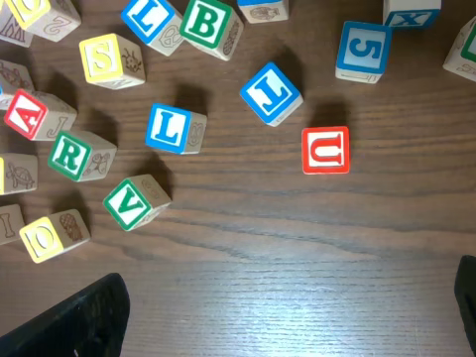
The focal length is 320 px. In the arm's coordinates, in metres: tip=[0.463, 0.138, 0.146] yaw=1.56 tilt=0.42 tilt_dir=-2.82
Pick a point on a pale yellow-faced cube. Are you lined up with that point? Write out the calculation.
Pale yellow-faced cube: at (110, 54)
Spot straight below the gripper: (312, 216)
Offset right in the image ≈ -0.139 m
Offset up in the image ≈ 0.118 m
Image right, in the arm's axes = (cos(yaw), sin(yaw)) = (cos(1.56), sin(1.56)) = (0.011, 1.000)
Image up, in the arm's axes = (-sin(yaw), cos(yaw)) = (-1.000, 0.011)
Move = offset right × image right + offset up × image up = -0.139 × (0.011, 1.000) + 0.118 × (-1.000, 0.011) = (-0.120, -0.138) m
New position = tip + move = (0.463, 0.138) + (-0.120, -0.138) = (0.343, 0.000) m
Distance to move = √((-0.120)² + (-0.138)²) = 0.183 m
Lined up (within 0.02 m)? 0.183 ≥ 0.02, so no
